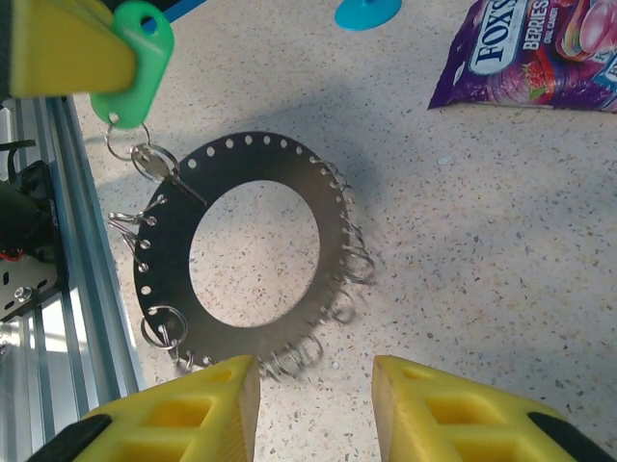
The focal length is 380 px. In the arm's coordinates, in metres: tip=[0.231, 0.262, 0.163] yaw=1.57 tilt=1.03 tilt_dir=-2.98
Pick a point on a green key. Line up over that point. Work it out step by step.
Green key: pixel (150, 69)
Where the gripper would land: (384, 426)
Error right in the picture: about -0.056 m
Error up in the picture: about 0.108 m
Picture right, in the arm's axes = (cos(yaw), sin(yaw)) = (cos(1.57), sin(1.57)) = (0.001, 1.000)
Picture up, in the arm's axes = (-sin(yaw), cos(yaw)) = (-1.000, 0.001)
Move = error right * picture right + error up * picture up = -0.056 * (0.001, 1.000) + 0.108 * (-1.000, 0.001) = (-0.108, -0.056) m
New position = tip + move = (0.231, 0.262) + (-0.108, -0.056) = (0.123, 0.206) m
Length of the move = sqrt((-0.108)^2 + (-0.056)^2) = 0.122 m
Already lined up (within 0.02 m)? 0.122 >= 0.02, so no
